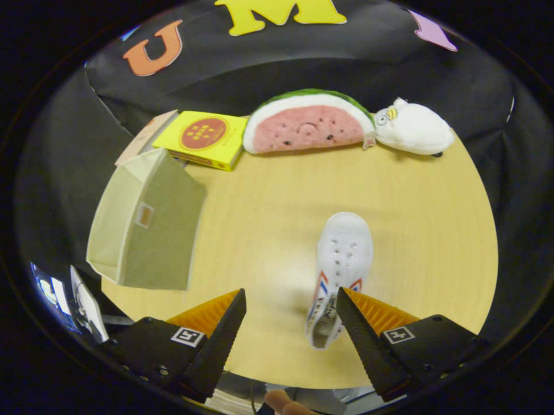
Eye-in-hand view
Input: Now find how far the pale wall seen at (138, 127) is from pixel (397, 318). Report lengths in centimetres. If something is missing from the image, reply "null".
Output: null
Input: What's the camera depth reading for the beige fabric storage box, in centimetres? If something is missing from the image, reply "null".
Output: 24.2 cm or so.
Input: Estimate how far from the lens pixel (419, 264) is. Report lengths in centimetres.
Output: Approximately 22.5 cm.
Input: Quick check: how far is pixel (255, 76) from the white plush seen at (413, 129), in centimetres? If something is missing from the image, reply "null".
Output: About 50.5 cm, straight-line.
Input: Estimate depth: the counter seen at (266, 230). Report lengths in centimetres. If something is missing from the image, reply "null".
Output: I'd estimate 33.3 cm.
